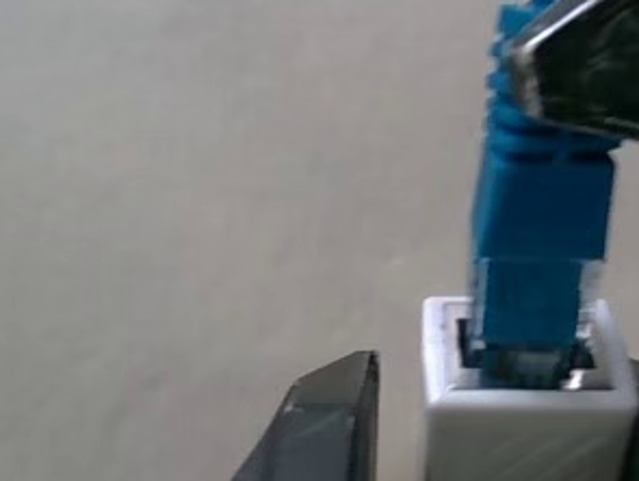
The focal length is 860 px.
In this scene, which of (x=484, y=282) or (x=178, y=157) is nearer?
(x=484, y=282)

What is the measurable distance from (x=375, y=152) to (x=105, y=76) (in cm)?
4.5

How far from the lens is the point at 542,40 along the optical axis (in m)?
0.065

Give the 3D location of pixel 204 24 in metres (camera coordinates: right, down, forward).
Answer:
(-0.019, -0.036, 0.153)

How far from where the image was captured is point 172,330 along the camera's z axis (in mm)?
120

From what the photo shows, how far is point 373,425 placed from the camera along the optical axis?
8.6 cm

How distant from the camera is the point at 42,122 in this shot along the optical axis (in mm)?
137

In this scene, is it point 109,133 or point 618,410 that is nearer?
point 618,410

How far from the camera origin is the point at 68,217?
5.05 inches

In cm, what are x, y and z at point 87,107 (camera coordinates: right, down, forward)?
(-3.5, -2.0, 14.0)

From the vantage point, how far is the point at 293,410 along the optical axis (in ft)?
0.278

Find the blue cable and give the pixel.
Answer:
(544, 202)

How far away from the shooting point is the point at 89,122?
138 millimetres

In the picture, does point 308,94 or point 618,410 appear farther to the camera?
point 308,94

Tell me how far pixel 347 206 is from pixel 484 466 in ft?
0.198

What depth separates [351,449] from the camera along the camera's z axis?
7.6cm

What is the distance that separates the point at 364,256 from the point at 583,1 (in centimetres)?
7.1

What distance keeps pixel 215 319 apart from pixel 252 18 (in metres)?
0.060
